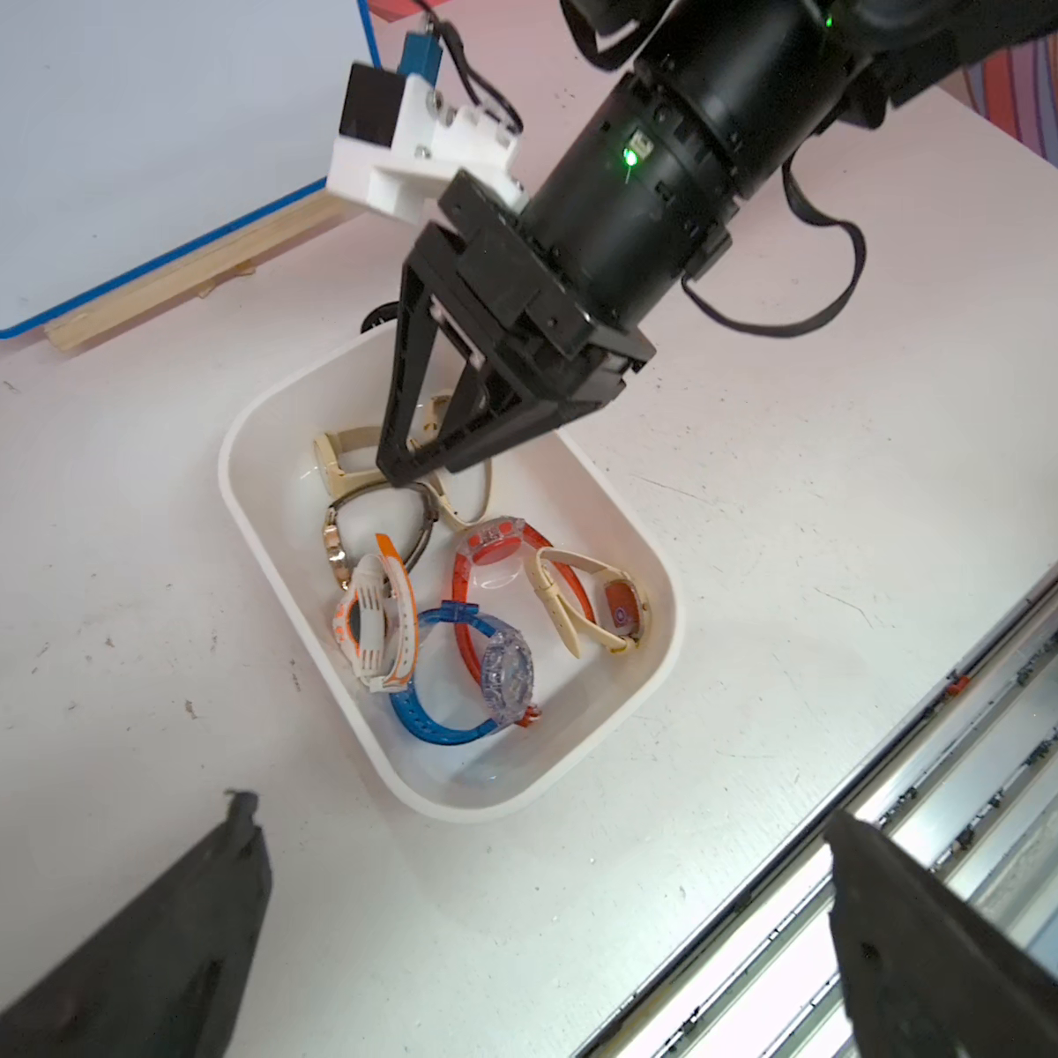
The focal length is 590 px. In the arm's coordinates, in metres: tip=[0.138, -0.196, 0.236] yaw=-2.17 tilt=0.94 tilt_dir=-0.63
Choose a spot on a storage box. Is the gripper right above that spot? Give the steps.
Storage box: at (233, 477)
Where the gripper would land: (521, 845)
Gap right in the image ≈ -0.155 m
Gap up in the image ≈ 0.163 m
Image right, in the arm's axes = (cos(yaw), sin(yaw)) = (cos(-2.17), sin(-2.17)) = (-0.564, -0.826)
Image up, in the arm's axes = (-sin(yaw), cos(yaw)) = (0.826, -0.564)
Move = gap right × image right + gap up × image up = -0.155 × (-0.564, -0.826) + 0.163 × (0.826, -0.564) = (0.222, 0.036) m
Target = tip + move = (0.138, -0.196) + (0.222, 0.036) = (0.360, -0.160) m
Distance to move = √(0.222² + 0.036²) = 0.225 m
Lined up (within 0.02 m)? 0.225 ≥ 0.02, so no
